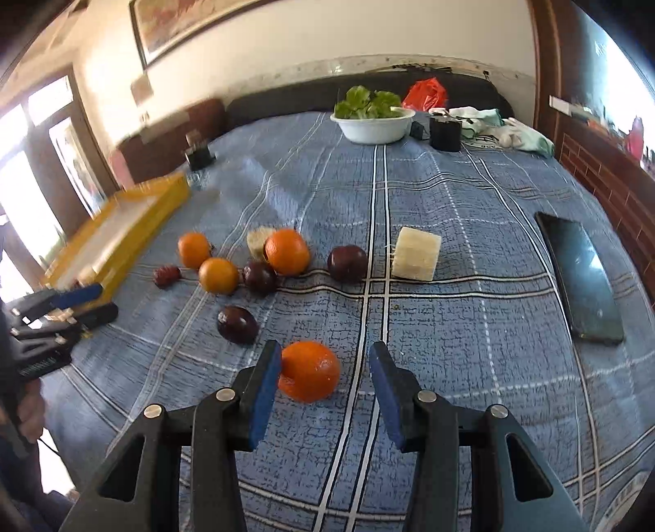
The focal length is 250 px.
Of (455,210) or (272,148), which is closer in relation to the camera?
(455,210)

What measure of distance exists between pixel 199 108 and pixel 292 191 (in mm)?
1760

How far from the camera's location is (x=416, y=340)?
5.91 inches

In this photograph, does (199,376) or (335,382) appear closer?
(335,382)

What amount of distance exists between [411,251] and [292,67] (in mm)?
1863

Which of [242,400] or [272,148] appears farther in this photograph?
[272,148]

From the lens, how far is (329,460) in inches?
4.22

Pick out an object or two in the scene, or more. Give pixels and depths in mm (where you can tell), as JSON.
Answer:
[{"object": "black phone", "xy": [581, 278]}, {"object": "small orange", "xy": [309, 370], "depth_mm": 120}]

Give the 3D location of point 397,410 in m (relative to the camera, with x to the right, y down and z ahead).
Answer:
(0.023, 0.041, 0.070)

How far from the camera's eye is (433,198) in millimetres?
247

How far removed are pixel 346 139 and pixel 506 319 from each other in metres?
0.42

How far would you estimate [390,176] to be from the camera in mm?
296

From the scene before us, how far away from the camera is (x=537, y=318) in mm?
132

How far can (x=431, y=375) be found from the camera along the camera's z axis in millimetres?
132

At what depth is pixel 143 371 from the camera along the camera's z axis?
16.1 cm

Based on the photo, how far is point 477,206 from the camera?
218 mm

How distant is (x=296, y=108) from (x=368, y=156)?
1.36m

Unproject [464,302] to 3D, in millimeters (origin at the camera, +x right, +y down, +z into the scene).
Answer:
(99, 14, 157)
